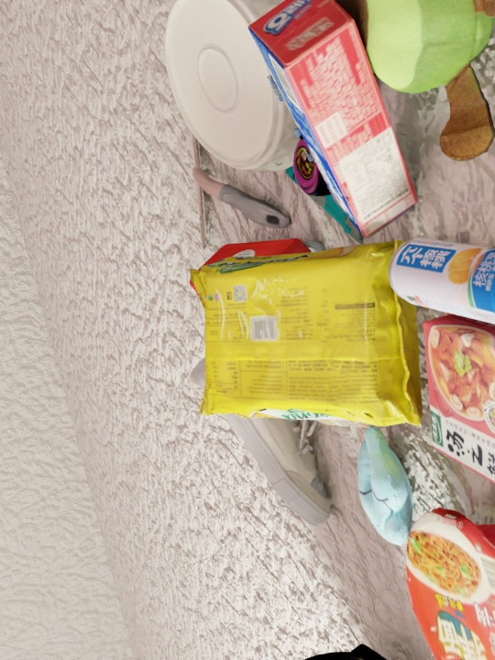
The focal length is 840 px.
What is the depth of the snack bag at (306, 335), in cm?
75.3
